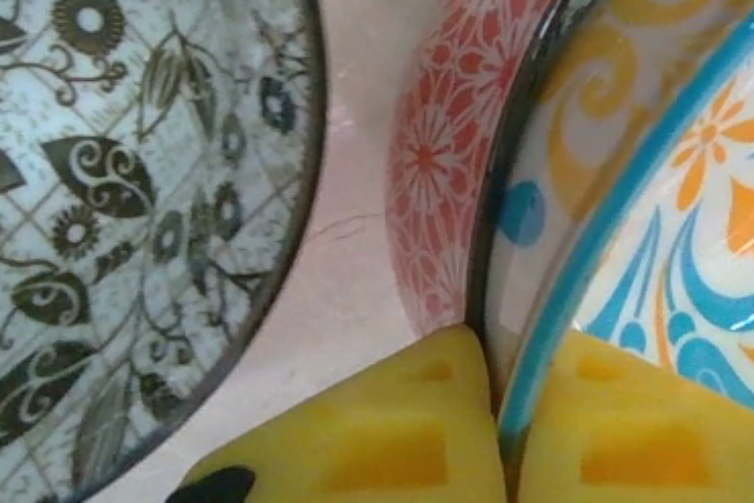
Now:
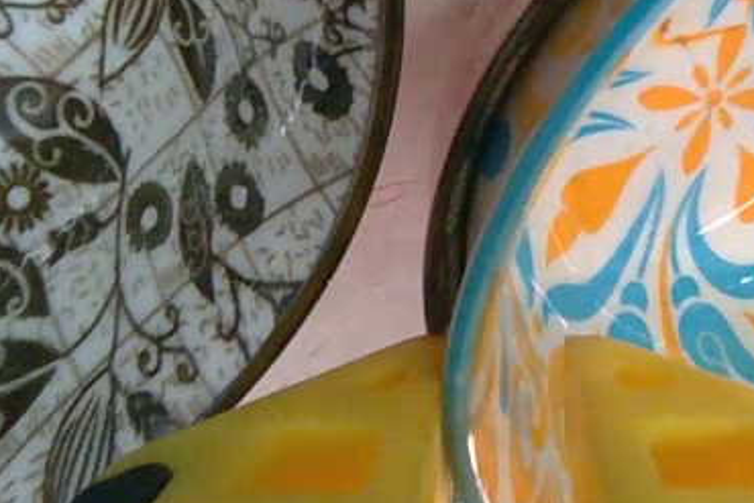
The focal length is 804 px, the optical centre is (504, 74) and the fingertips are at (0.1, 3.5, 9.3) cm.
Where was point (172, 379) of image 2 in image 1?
[173, 362]
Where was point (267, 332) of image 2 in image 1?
[244, 316]
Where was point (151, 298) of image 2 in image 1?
[163, 300]
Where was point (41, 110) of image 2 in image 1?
[95, 162]
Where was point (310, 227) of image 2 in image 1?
[273, 225]
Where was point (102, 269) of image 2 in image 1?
[132, 283]
